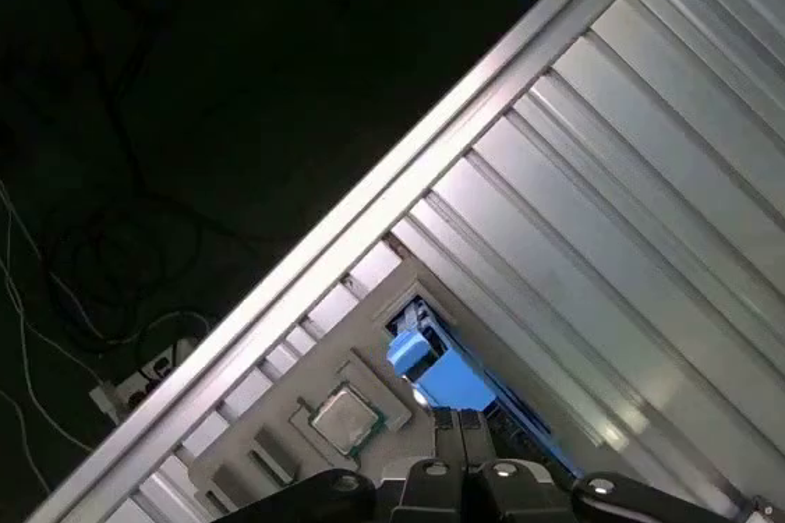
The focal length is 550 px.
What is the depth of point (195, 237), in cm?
118.8
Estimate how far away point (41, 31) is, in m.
1.185
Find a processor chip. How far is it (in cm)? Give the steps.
Pixel: (343, 419)
Edge pixels: (325, 402), (365, 439)
Span in the image = √((365 - 325)² + (439 - 402)²) = 54 px
Real span ≈ 3.5 cm
Distance = focal length × real span / span in the image = 550 × 3.5 / 54 = 35.6 cm
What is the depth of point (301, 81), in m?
1.204
